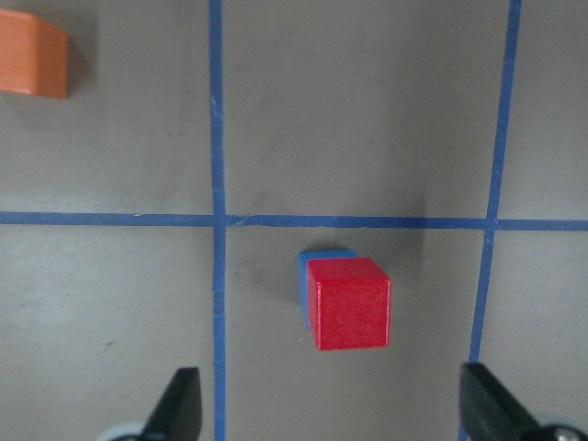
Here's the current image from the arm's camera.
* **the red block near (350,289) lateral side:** Right
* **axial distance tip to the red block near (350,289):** 11 centimetres
